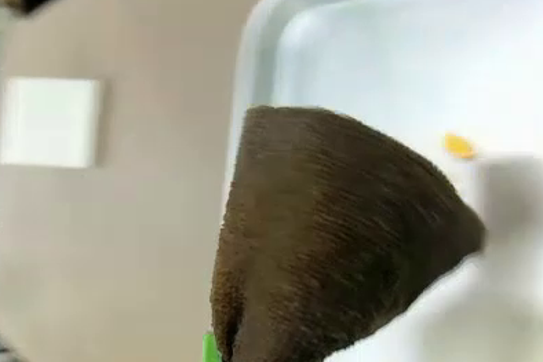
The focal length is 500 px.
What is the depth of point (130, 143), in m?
0.537
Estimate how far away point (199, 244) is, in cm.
44.2
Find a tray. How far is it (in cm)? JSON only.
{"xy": [514, 40], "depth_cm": 23.9}
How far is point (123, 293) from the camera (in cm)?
54.0
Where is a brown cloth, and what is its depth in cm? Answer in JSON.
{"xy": [345, 223], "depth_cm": 11.0}
